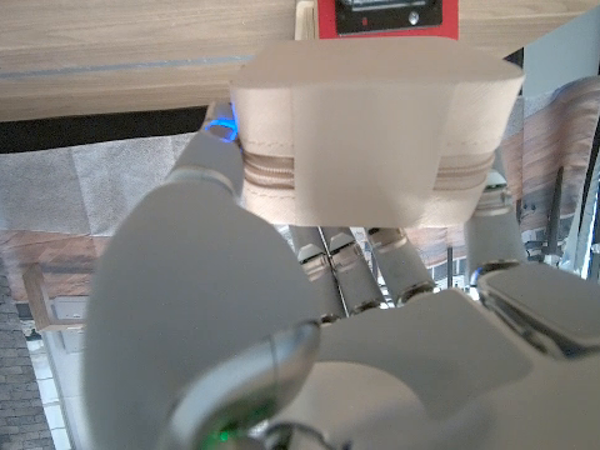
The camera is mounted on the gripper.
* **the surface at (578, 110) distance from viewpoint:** 0.655 m
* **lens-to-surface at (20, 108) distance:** 0.594 m
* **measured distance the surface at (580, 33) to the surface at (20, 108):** 2.238 m
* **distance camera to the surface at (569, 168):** 0.658 m
